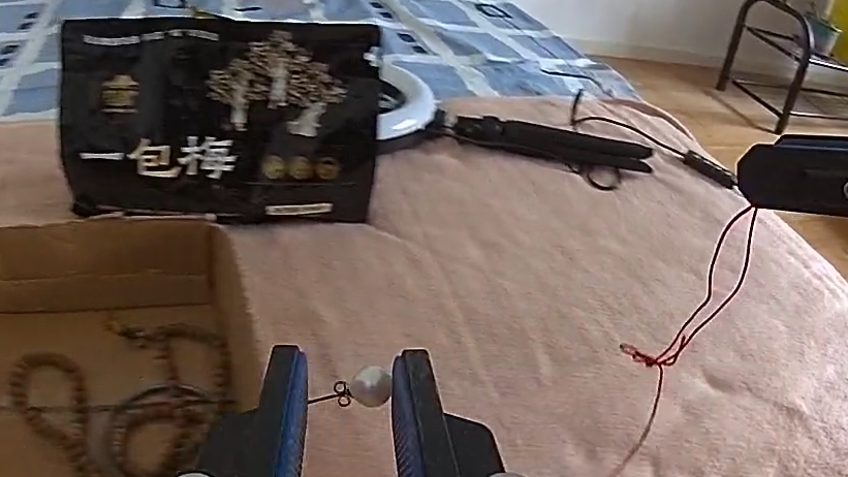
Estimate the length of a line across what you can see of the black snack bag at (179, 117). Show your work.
Physical span ≈ 23.2 cm
Endpoints: (59, 114), (375, 122)
Apparent span = √((375 - 59)² + (122 - 114)²) = 316 px
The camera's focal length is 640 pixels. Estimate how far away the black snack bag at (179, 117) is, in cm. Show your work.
Depth = focal length × physical span / apparent span = 640 × 23.2 / 316 = 47.0 cm
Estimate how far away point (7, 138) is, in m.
0.54
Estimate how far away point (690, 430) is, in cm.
33.8
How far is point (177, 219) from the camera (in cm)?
36.8
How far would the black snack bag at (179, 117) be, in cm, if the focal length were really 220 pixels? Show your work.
Depth = focal length × physical span / apparent span = 220 × 23.2 / 316 = 16.2 cm
